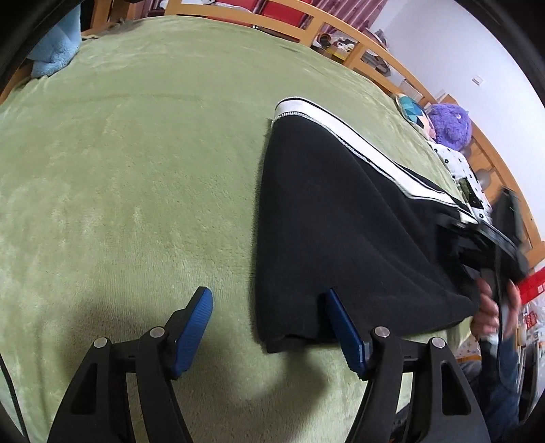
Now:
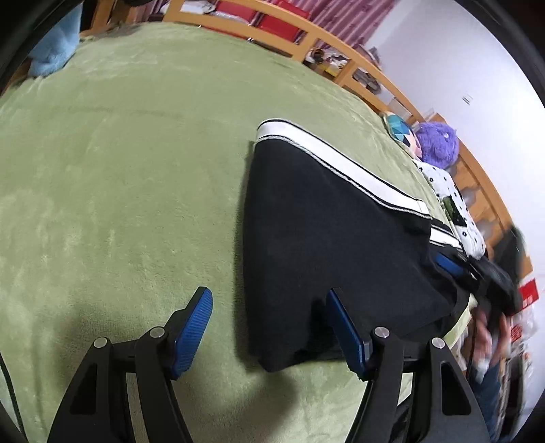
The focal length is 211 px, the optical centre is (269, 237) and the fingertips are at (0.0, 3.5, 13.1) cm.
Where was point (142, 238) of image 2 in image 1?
[172, 215]
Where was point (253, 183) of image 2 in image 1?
[271, 161]
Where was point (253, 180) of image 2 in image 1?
[271, 158]
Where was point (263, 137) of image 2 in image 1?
[283, 113]
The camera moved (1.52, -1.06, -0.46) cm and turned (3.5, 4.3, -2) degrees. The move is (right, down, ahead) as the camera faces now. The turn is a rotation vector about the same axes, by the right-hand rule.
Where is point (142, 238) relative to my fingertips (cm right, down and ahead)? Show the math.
In image 1: (172, 215)
Lens distortion: too large to triangulate
Depth by eye ≈ 13.2 cm
Right of the camera ≈ -9.2 cm
Down from the camera ≈ 0.1 cm
From the fingertips = (right, down, depth) − fingertips = (-9.2, 0.1, 13.2) − (0.0, 3.5, 13.1) = (-9.2, -3.4, 0.1) cm
Between the fingers? no
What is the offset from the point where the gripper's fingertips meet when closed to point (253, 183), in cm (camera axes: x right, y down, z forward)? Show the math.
In image 1: (271, 161)
Lens distortion: too large to triangulate
Depth by eye ≈ 18.3 cm
Right of the camera = (x − centre x) × depth / focal length = (253 − 269) × 18.3 / 211 = -1.4 cm
Down from the camera = (y − centre y) × depth / focal length = (183 − 237) × 18.3 / 211 = -4.7 cm
From the fingertips = (right, down, depth) − fingertips = (-1.4, -4.7, 18.3) − (0.0, 3.5, 13.1) = (-1.4, -8.2, 5.2) cm
Between the fingers? no
